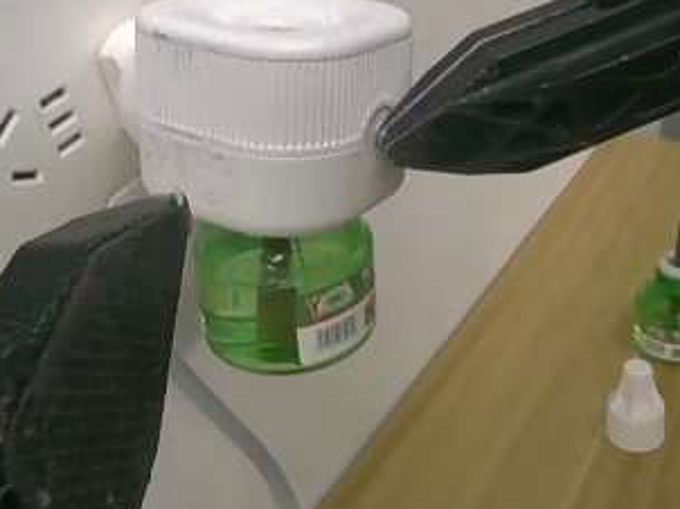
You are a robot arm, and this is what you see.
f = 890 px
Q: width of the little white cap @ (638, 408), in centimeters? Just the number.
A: 2.5
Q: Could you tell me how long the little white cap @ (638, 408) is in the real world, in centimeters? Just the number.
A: 4.4
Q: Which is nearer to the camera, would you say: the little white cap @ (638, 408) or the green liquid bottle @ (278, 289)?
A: green liquid bottle
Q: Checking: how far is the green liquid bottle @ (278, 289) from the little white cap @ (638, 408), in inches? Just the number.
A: 10.8
